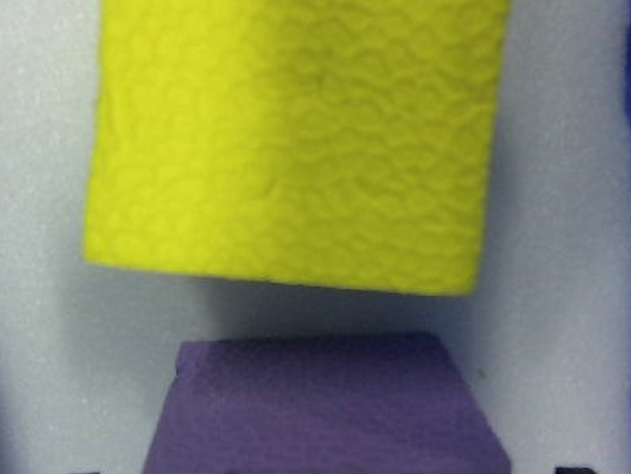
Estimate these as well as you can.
1. quick q: the surface at (545, 295) under 0.25 meters from the cam?
Yes
2. At what distance from the camera does the surface at (77, 279) appear?
Around 0.171 meters
3. Can you tell if the surface at (466, 35) is more than 0.2 meters away from the camera?
No
4. What's the 3D distance the surface at (600, 81) to the surface at (54, 417)?
Around 0.150 meters
5. What's the 3D distance the surface at (77, 279) to the surface at (466, 35)?
Around 0.110 meters
6. How far off is the surface at (337, 368) from whoever took this picture?
Around 0.161 meters
